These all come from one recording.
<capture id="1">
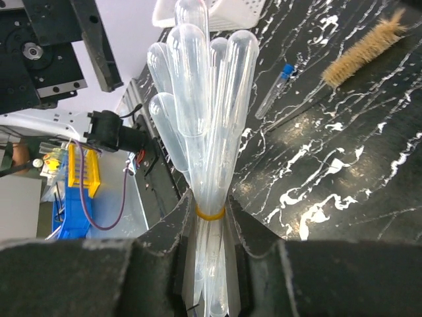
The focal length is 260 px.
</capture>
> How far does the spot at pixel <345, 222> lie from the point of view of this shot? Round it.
28 centimetres
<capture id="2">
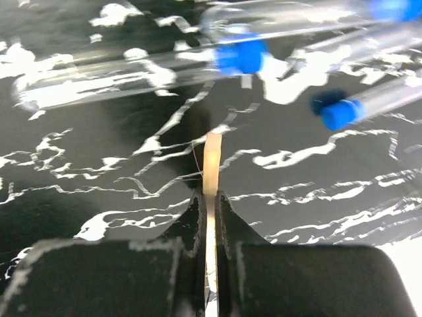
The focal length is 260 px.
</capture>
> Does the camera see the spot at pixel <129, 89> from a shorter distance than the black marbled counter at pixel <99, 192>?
Yes
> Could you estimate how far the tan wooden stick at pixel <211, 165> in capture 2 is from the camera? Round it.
11 centimetres
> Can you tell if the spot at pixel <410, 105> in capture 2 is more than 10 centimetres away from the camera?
Yes
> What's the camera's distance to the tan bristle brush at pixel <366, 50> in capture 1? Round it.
28 centimetres
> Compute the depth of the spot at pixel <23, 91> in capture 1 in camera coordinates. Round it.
24 centimetres
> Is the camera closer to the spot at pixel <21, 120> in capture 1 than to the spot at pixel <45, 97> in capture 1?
No
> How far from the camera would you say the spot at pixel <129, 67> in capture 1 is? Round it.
85 centimetres
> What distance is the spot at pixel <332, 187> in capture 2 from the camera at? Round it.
19 centimetres
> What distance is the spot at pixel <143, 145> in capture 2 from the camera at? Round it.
12 centimetres
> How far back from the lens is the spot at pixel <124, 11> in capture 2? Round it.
8 centimetres
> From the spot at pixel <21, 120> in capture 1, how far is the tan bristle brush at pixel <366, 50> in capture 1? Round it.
61 centimetres
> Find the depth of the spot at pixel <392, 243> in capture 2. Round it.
33 centimetres
